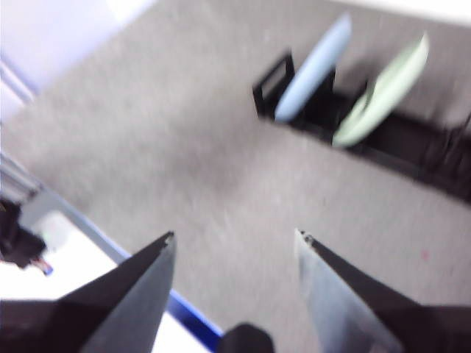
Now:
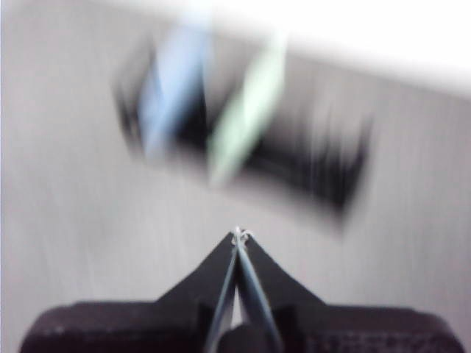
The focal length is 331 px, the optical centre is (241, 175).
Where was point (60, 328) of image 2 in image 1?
on the gripper
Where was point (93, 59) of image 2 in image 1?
[230, 42]
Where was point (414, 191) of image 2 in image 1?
out of view
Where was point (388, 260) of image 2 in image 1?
out of view
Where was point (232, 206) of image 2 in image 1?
[352, 186]
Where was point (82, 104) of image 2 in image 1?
[220, 84]
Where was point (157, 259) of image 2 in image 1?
[279, 225]
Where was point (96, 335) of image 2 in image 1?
on the gripper
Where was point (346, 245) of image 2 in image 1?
out of view
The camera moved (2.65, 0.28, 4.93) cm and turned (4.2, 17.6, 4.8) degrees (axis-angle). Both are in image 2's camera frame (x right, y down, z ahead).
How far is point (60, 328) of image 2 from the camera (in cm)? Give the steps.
Same point in image 1: it moves with the camera, so can't triangulate
Estimated depth: about 5.2 cm
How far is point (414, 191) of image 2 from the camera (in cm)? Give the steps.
Same point in image 1: out of view, so can't triangulate
Estimated depth: about 54.8 cm
